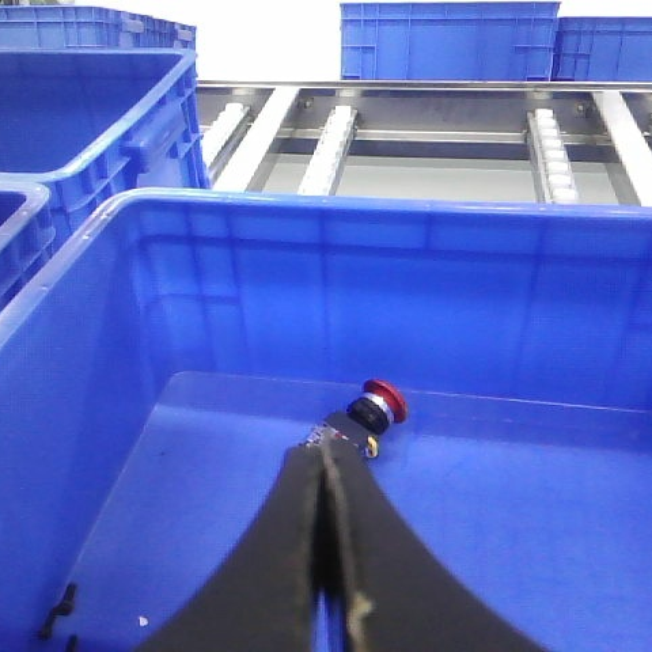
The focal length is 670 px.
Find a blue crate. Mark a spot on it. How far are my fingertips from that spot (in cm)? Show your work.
Where the fingertips would meet: at (326, 494), depth: about 11.7 cm
Blue crate: at (409, 40), depth: about 137.0 cm
Ahead = object depth - fingertip depth = 137.0 - 11.7 = 125.3 cm
Right of the fingertips: about 20.0 cm
Down from the fingertips: about -58.2 cm
Distance = sqrt(ahead^2 + right^2 + down^2) = sqrt(125.3^2 + 20.0^2 + (-58.2)^2) = 139.6 cm
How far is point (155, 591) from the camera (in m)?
0.393
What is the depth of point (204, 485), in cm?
45.4
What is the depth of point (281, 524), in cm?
8.6
